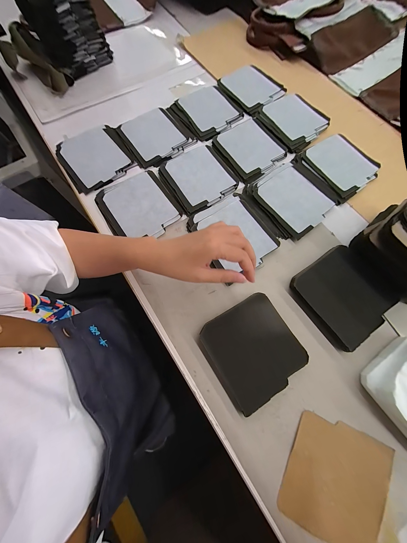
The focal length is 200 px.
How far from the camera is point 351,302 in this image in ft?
1.092

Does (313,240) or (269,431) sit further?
(313,240)

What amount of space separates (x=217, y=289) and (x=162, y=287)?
0.097m

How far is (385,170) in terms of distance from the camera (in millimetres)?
424

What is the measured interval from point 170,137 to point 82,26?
0.329 metres

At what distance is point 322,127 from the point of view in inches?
18.00

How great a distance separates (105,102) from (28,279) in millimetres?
497

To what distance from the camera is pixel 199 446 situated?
3.280ft

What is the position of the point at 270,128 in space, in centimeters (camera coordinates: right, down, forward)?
(15.4, -33.0, 45.2)

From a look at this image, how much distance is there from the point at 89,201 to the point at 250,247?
348 millimetres

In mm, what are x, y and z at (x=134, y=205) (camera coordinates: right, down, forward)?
(-138, -132, 390)

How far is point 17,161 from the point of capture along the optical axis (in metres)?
0.549

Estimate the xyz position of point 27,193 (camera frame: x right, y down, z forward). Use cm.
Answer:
(-54.8, -24.1, 60.8)

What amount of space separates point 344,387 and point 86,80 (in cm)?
88.7

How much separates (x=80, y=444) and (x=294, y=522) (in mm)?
289

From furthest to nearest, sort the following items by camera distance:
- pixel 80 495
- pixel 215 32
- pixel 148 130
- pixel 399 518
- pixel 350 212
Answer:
pixel 215 32
pixel 148 130
pixel 350 212
pixel 399 518
pixel 80 495

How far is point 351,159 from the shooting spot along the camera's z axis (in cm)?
42.8

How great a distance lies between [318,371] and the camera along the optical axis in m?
0.310

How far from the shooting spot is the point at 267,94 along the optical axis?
1.599 feet

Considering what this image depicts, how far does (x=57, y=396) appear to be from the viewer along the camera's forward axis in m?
0.211

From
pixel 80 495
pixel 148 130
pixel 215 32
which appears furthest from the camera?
pixel 215 32

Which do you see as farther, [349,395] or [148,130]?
[148,130]

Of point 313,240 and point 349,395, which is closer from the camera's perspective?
point 349,395
